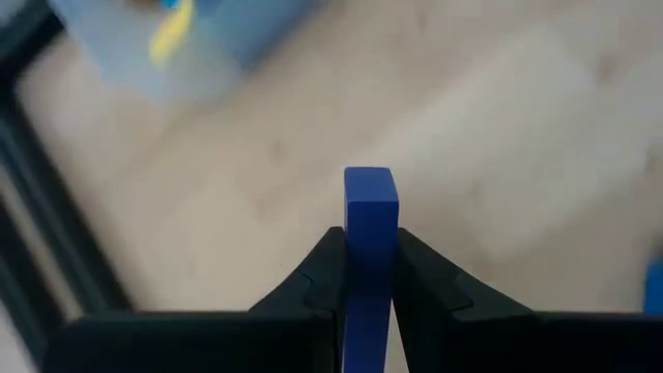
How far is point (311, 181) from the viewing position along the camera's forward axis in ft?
0.669

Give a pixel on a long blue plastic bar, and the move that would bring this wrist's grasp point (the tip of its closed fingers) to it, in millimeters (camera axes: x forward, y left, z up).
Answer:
[370,230], offset (-21, 1, 8)

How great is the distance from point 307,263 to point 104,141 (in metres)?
0.229

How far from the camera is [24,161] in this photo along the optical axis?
0.234 metres

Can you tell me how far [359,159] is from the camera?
0.198 metres

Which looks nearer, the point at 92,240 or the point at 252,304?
the point at 252,304

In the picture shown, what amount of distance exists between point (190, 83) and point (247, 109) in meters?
0.045

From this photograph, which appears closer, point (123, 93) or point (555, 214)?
point (555, 214)

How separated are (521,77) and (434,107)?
0.157ft

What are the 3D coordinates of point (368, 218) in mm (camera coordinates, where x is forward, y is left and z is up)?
(87, -9, -7)

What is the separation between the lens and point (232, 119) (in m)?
0.215

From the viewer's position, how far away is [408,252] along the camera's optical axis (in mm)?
85

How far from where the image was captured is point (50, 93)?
24.8cm

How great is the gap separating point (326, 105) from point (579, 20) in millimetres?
142

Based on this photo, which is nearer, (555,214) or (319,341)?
(319,341)

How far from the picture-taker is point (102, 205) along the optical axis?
0.237m

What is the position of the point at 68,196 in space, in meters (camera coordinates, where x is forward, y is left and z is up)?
(0.240, 0.192, -0.005)

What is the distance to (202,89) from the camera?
0.220 meters
